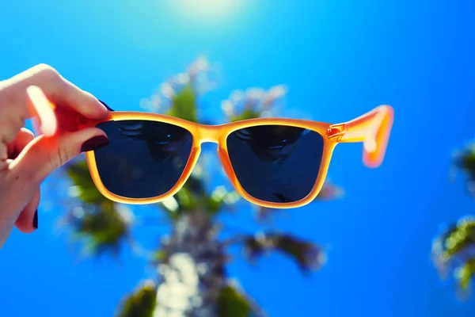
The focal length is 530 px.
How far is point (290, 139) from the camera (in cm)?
32.6
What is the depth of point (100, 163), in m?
0.295
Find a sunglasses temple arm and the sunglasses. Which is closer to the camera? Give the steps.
Sunglasses temple arm: pixel (367, 133), depth ≈ 28.8 cm
Sunglasses: pixel (240, 152), depth ≈ 33.2 cm
Compare the depths: 28.8 < 33.2
Answer: sunglasses temple arm
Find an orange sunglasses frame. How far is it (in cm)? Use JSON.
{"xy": [202, 133], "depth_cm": 32.1}
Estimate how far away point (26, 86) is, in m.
0.236
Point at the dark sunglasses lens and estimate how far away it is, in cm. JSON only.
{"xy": [142, 157], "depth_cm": 31.8}
